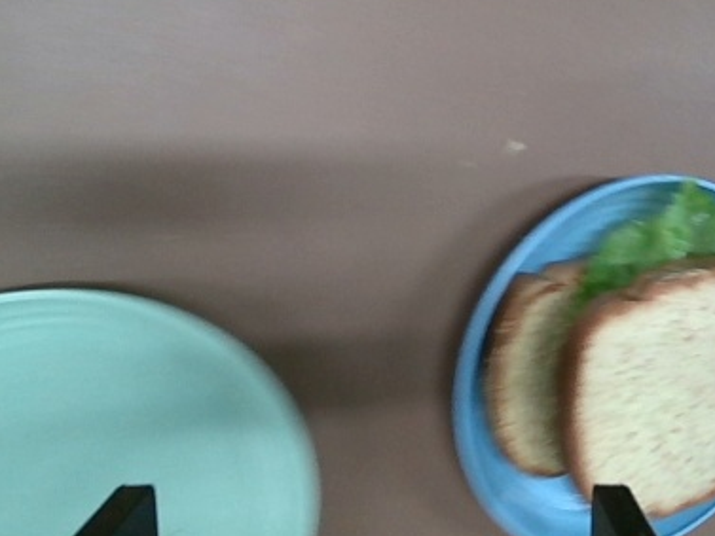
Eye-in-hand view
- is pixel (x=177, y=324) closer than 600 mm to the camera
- yes
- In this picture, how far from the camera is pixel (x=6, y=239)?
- 285 mm
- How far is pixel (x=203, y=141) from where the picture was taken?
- 295 mm
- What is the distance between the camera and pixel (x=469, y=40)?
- 313 mm
